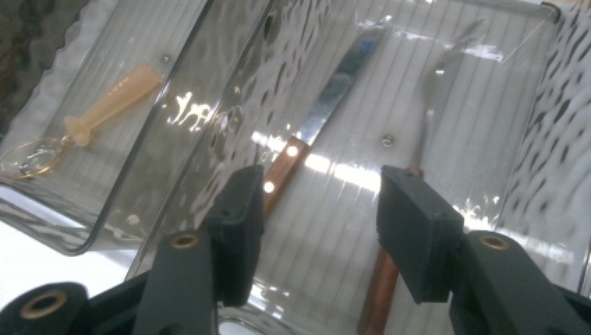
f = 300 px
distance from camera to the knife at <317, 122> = 20.5 cm
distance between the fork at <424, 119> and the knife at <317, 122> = 7.0 cm
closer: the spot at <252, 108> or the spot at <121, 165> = the spot at <252, 108>
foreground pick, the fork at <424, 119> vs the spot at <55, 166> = the fork at <424, 119>
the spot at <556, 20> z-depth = 19.8 cm
